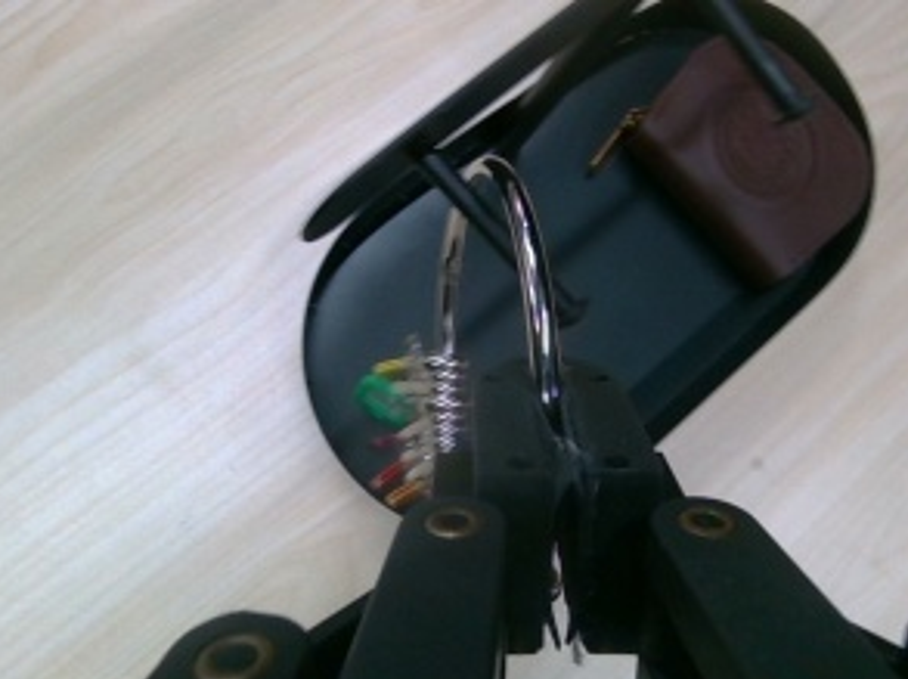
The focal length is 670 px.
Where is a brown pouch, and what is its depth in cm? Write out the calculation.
Position in the image: (766, 178)
Opposite edges: (679, 74), (831, 234)
Span in pixels = √((831 − 679)² + (234 − 74)²) = 221 px
Actual span ≈ 10.2 cm
Distance from the camera = focal length × actual span ÷ span in pixels = 670 × 10.2 ÷ 221 = 30.9 cm
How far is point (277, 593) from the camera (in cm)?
27.6
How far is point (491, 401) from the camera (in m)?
0.103
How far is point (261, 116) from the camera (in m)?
0.289
